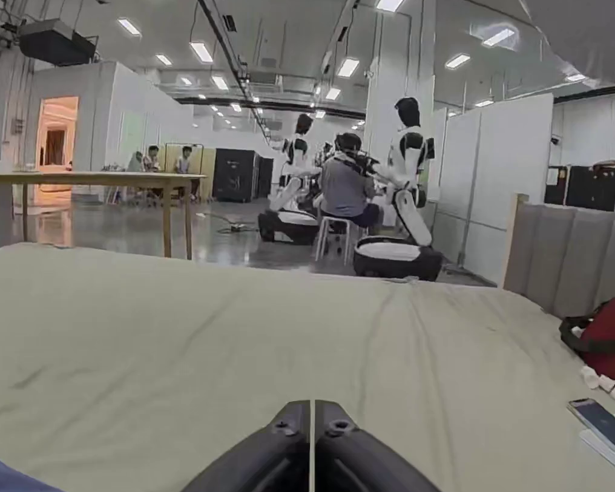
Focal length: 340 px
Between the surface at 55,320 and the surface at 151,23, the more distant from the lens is the surface at 151,23.
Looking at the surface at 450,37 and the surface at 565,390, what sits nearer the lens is the surface at 565,390.
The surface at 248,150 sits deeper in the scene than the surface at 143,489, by 7.13 metres.
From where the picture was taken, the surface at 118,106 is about 6.07 metres away.
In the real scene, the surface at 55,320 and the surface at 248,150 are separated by 7.22 metres, point to point.
